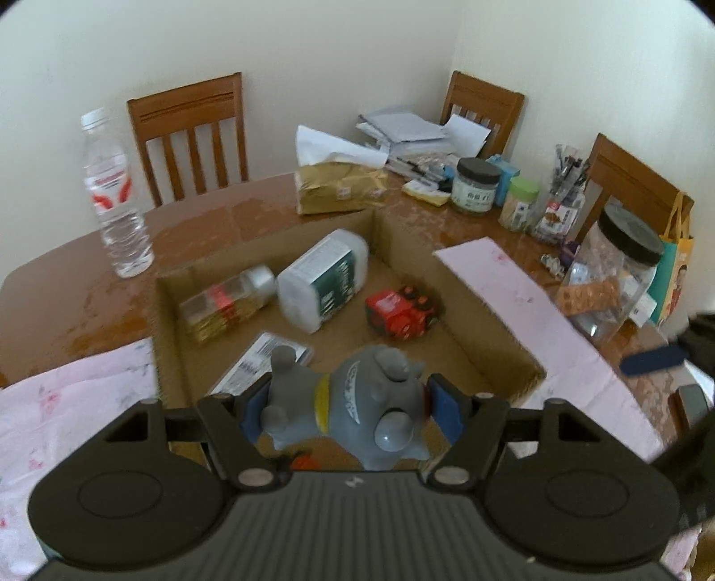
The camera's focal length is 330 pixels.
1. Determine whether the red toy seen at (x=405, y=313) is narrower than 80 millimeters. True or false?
True
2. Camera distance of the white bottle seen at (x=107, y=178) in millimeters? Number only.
278
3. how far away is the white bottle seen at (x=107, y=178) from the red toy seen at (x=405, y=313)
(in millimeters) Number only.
351
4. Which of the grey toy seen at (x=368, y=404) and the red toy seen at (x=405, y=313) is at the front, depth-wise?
grey toy
